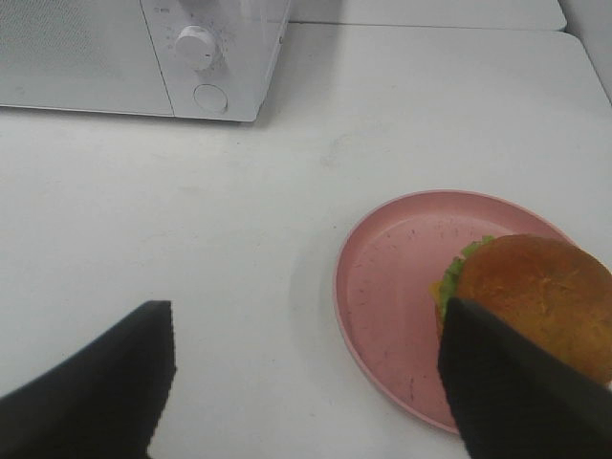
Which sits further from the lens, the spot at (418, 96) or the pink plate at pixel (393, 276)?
the spot at (418, 96)
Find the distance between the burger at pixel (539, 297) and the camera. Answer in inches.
11.1 inches
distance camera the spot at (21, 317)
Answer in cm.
39.9 centimeters
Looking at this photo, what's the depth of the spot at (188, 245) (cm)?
44.1 centimeters
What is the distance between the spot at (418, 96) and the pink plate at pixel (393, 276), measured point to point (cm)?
26.2 centimeters
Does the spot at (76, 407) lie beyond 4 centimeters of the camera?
yep
